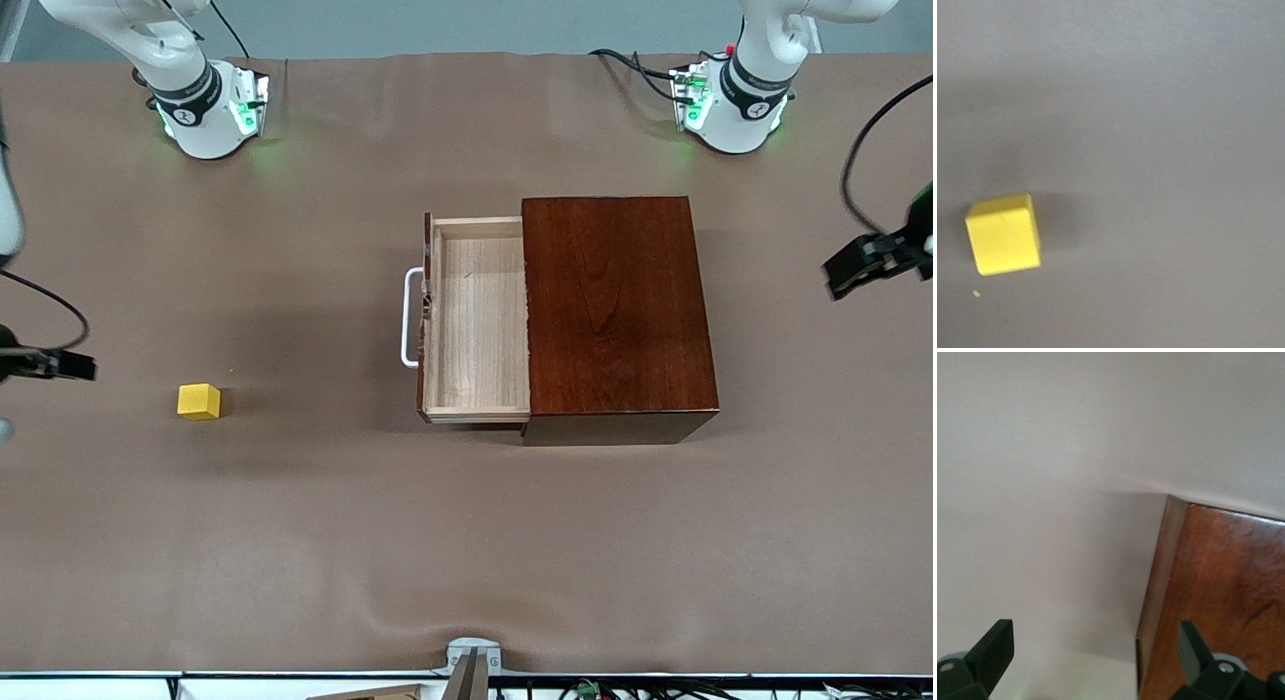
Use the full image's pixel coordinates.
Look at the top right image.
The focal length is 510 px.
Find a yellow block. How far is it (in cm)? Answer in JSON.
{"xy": [1004, 234], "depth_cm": 39.6}
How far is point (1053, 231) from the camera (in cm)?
45.1
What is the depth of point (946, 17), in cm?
39.6
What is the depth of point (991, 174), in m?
0.434
